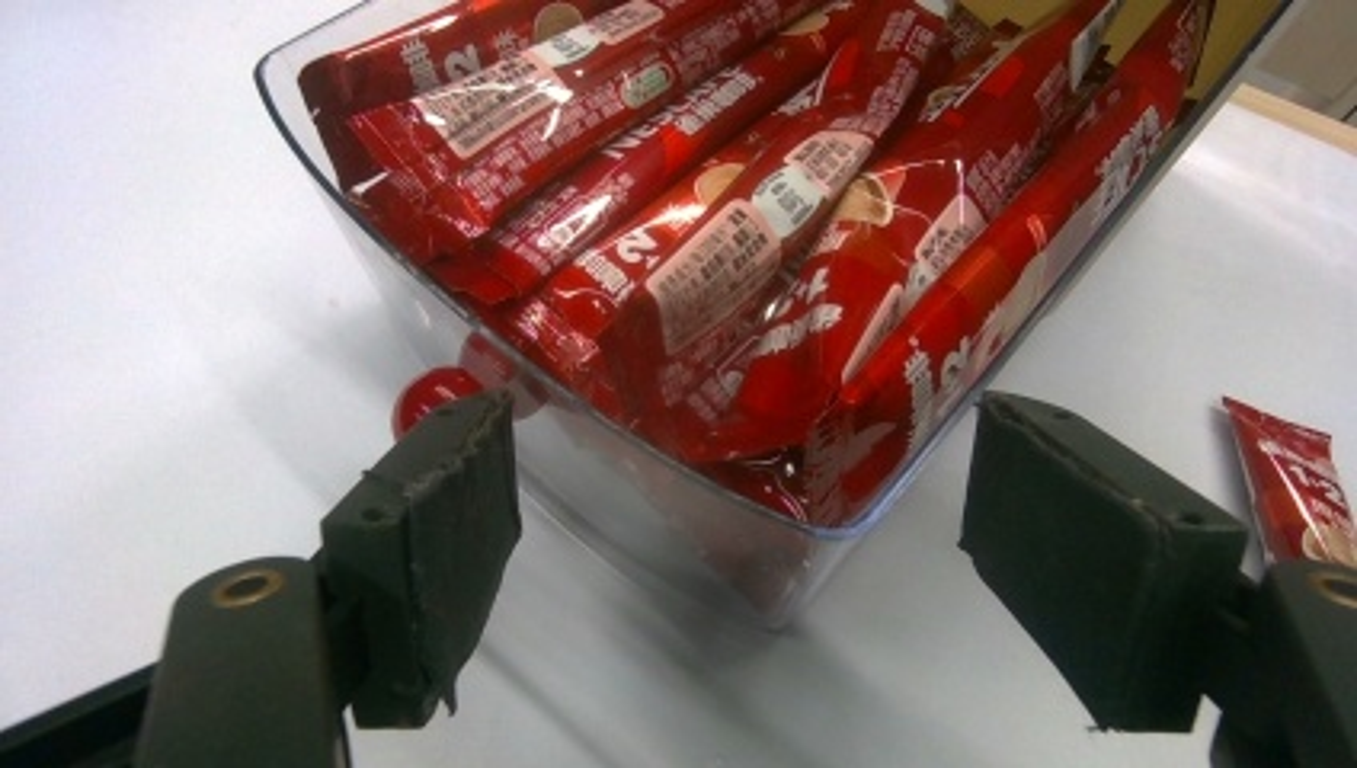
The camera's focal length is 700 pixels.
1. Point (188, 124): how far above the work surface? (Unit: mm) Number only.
0
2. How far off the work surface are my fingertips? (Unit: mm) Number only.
38
